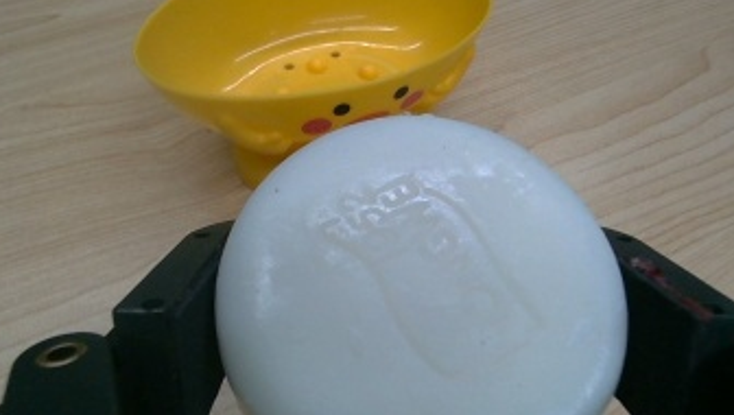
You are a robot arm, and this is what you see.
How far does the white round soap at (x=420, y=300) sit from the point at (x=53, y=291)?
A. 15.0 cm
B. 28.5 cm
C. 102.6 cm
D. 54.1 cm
A. 15.0 cm
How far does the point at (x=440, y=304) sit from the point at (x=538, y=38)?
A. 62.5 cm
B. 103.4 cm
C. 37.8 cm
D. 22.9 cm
D. 22.9 cm
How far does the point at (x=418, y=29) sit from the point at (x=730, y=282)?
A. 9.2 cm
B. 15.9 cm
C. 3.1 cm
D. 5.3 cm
B. 15.9 cm
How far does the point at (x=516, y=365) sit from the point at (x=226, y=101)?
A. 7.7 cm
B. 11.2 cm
B. 11.2 cm
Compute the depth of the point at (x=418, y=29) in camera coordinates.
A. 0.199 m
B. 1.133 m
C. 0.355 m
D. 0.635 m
A. 0.199 m
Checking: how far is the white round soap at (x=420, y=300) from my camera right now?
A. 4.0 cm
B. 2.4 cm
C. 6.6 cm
C. 6.6 cm
